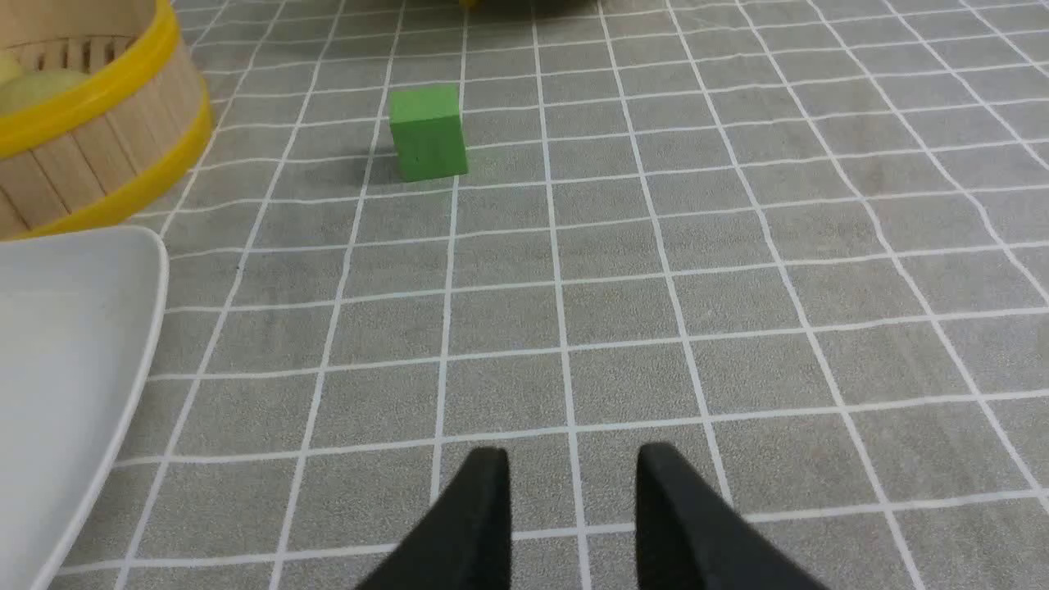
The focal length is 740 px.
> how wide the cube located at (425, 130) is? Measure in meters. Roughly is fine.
about 0.04m
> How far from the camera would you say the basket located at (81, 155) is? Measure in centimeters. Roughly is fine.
about 36cm
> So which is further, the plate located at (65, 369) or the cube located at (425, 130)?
the cube
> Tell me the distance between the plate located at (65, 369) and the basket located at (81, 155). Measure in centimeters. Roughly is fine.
about 12cm
